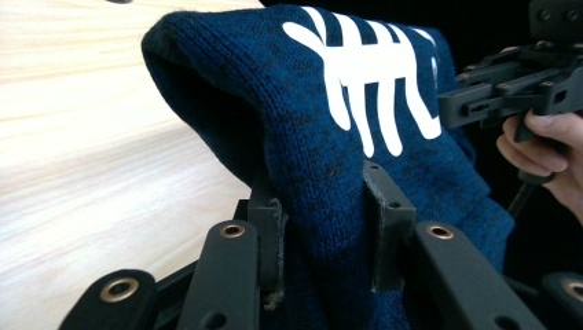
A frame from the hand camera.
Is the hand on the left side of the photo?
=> No, it's on the right
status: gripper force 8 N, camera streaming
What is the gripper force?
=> 8 N
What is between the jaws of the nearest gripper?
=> A folded part of the knit fabric
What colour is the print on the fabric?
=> White
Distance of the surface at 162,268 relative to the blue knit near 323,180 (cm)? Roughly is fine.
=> About 17 centimetres.
